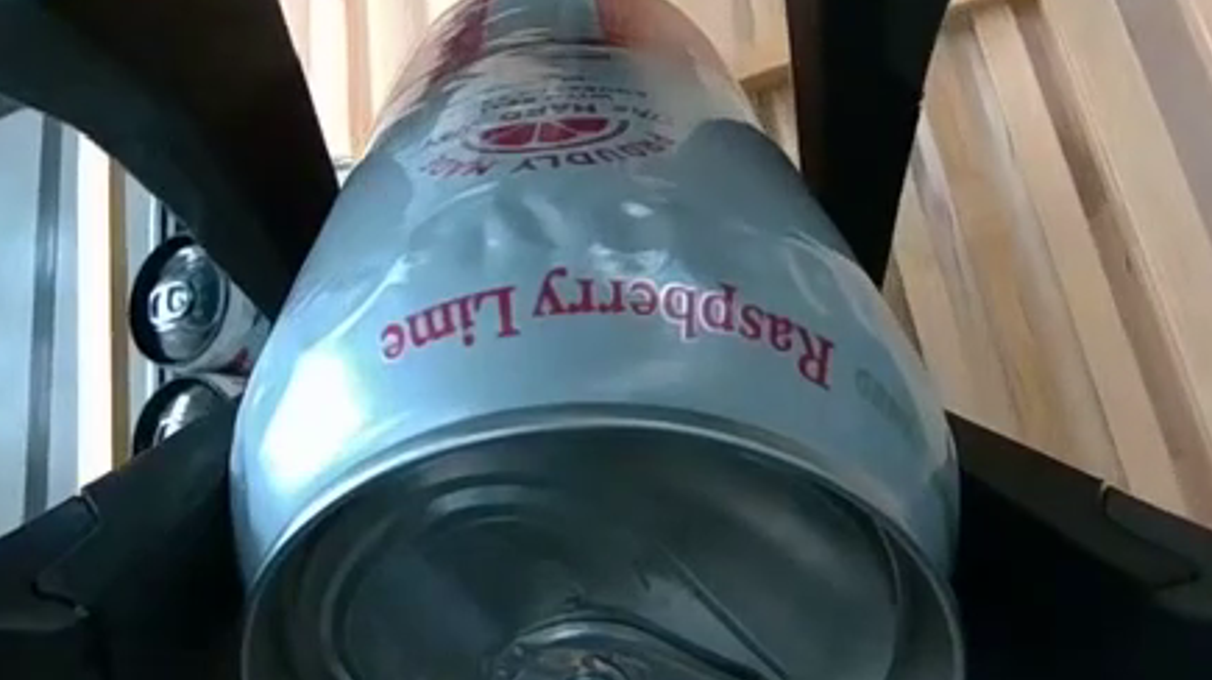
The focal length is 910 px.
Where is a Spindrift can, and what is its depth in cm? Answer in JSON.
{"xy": [597, 483], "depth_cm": 6.6}
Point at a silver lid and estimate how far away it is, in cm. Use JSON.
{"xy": [578, 606], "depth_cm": 7.2}
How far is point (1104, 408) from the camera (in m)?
0.34
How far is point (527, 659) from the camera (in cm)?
7.4
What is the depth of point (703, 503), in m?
0.07
